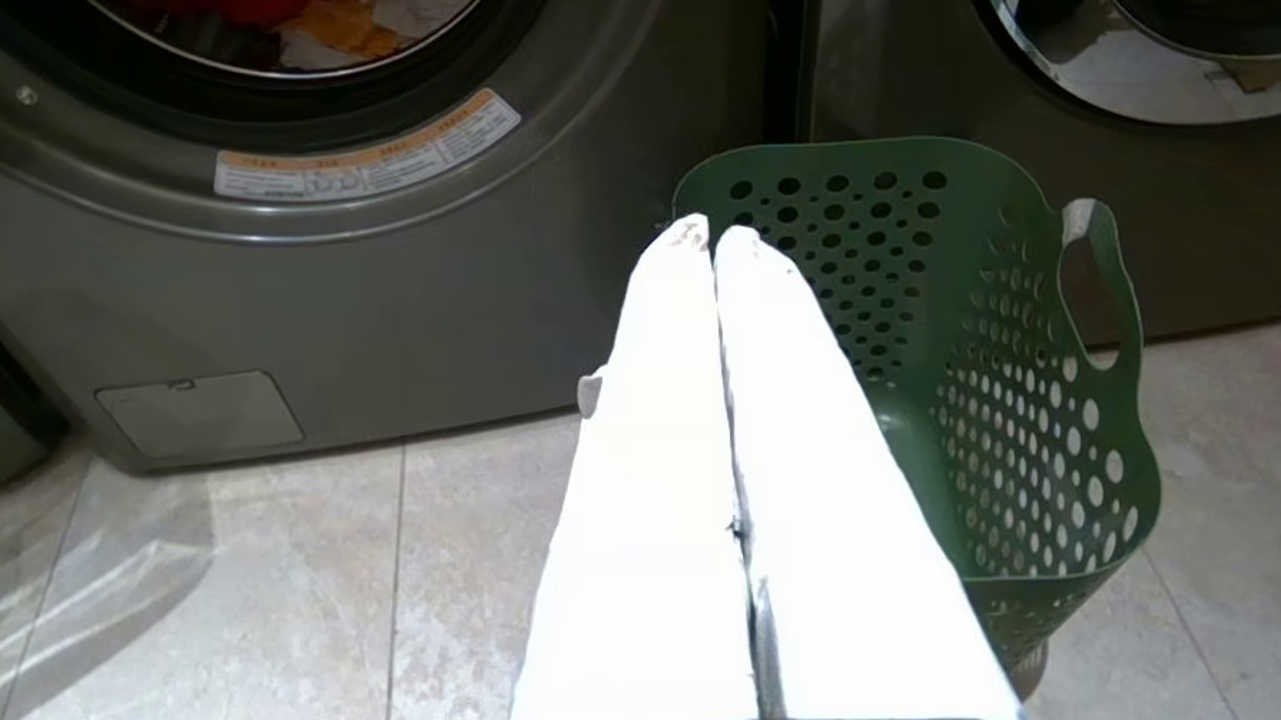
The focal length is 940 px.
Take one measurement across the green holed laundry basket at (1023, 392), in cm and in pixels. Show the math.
True size: about 36.0 cm
Edge pixels: (843, 144), (1136, 548)
Apparent size = sqrt((1136 - 843)^2 + (548 - 144)^2) = 499 px
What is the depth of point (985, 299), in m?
0.772
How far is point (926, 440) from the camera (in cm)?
88.8
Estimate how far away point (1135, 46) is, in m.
0.674
